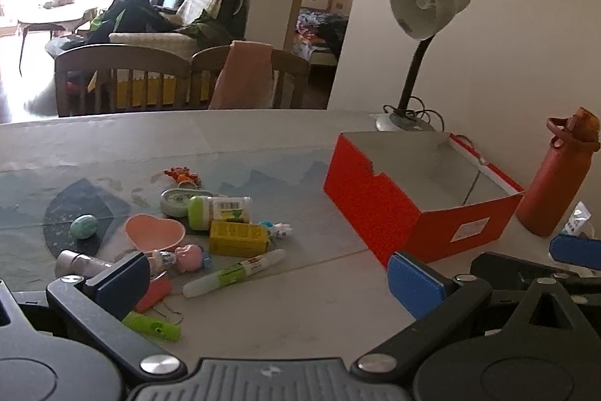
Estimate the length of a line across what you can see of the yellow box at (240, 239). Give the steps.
Real size ≈ 6.9 cm
Opposite edges: (209, 236), (268, 242)
Size in the image = √((268 − 209)² + (242 − 236)²) = 59 px
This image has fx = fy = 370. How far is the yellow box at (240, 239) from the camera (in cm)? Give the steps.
Distance from the camera = focal length × real size / size in the image = 370 × 6.9 / 59 = 43.3 cm
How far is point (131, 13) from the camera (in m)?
2.01
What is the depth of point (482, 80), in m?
0.87
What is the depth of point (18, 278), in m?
0.34
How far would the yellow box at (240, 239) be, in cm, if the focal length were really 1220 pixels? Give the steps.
Distance from the camera = focal length × real size / size in the image = 1220 × 6.9 / 59 = 142.7 cm
